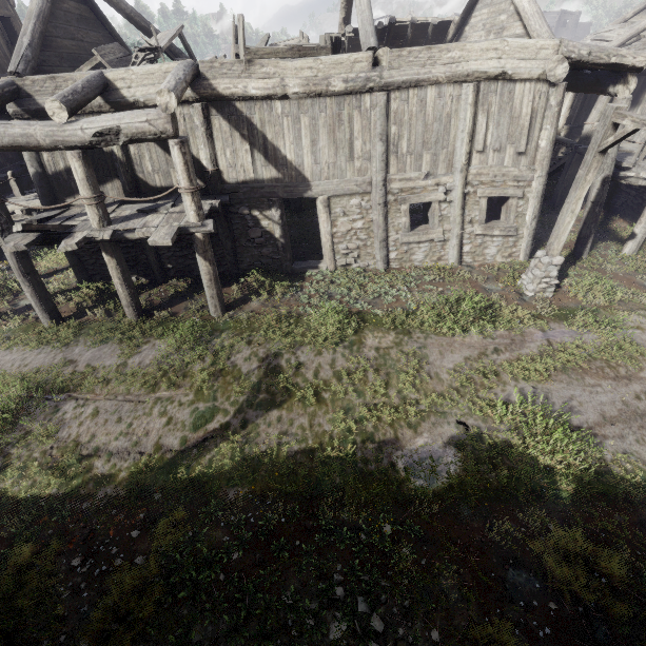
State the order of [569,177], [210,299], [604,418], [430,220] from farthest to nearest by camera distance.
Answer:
[569,177] > [430,220] > [210,299] > [604,418]

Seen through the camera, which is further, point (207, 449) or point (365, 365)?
point (365, 365)

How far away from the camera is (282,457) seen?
6.15 m

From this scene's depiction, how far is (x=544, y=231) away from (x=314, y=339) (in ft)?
37.0

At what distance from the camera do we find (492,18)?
11.2m

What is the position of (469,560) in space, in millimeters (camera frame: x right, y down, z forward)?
(2171, 3506, 4965)

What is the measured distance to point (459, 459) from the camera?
580 cm

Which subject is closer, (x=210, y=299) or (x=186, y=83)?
(x=186, y=83)

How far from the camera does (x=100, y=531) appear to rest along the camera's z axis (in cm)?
545

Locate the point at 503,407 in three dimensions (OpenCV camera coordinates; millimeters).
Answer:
(3665, 1707, 6809)

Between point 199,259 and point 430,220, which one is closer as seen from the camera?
point 199,259

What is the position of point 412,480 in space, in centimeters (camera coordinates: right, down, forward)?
(155, 270, 580)

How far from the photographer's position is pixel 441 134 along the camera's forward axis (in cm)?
942

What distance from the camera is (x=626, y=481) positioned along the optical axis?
18.6 feet

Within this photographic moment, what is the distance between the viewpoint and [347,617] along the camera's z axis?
177 inches

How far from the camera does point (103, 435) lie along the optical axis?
663cm

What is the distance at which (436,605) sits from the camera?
180 inches

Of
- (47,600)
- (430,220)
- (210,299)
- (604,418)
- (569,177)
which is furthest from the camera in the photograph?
(569,177)

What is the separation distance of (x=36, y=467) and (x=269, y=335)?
16.8 feet

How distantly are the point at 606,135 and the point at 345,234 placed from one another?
22.0 feet

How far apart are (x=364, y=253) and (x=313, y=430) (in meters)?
6.63

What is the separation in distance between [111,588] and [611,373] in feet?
33.5

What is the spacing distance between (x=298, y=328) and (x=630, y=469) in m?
7.13
